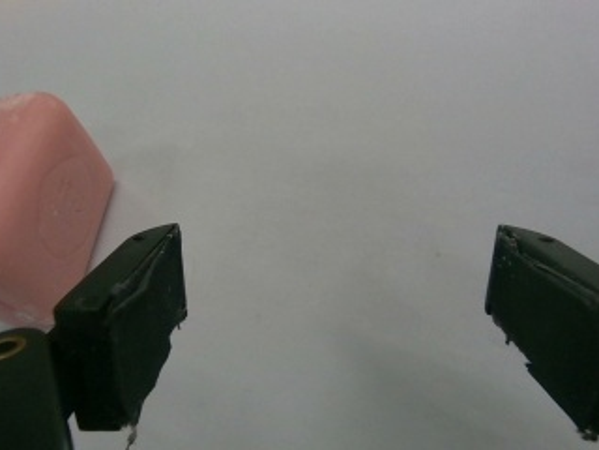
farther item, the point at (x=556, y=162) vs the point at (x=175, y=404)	point at (x=556, y=162)
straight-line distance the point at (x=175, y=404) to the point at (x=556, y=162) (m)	0.182
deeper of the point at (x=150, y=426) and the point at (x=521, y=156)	point at (x=521, y=156)
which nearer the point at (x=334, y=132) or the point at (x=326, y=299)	point at (x=326, y=299)
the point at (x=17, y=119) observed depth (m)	0.145
